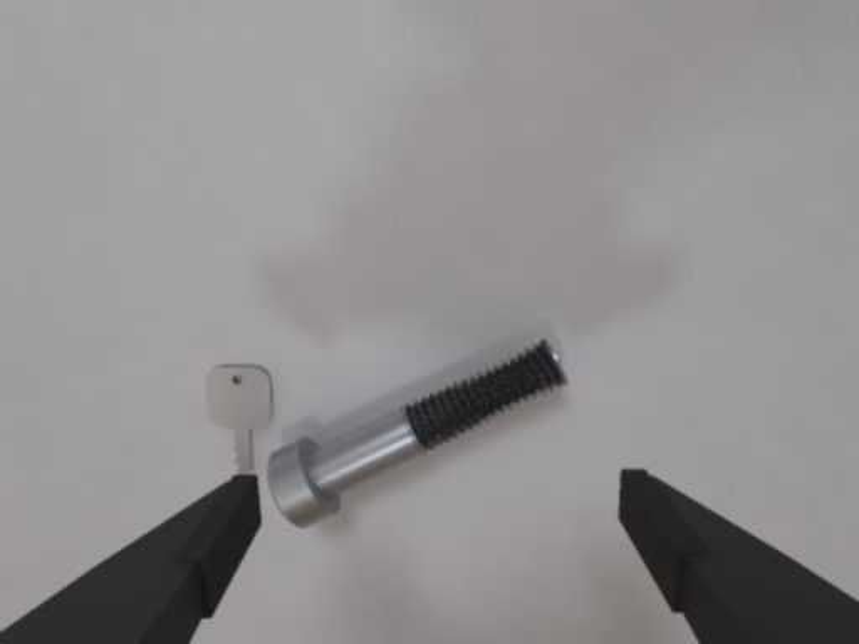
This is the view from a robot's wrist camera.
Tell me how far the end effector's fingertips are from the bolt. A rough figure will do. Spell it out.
sixty-nine millimetres

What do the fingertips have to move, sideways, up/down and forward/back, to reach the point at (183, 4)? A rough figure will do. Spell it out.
left eighty-eight millimetres / up one hundred thirty-five millimetres / forward ninety-two millimetres

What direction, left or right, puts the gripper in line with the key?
left

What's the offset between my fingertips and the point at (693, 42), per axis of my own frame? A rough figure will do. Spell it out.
right ninety-one millimetres / up one hundred twenty-three millimetres / forward ninety-six millimetres

